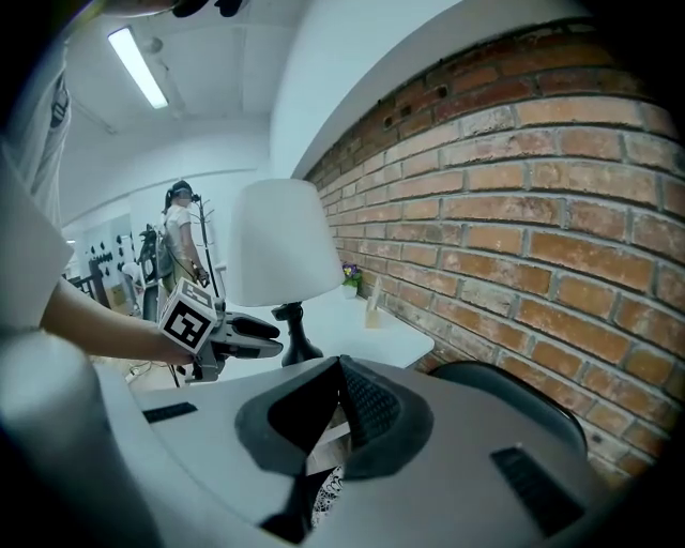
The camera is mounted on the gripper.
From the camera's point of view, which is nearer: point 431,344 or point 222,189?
point 431,344
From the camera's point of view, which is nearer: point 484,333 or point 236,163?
point 484,333
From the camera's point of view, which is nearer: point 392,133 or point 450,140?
point 450,140
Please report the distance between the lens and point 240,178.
197.5 centimetres
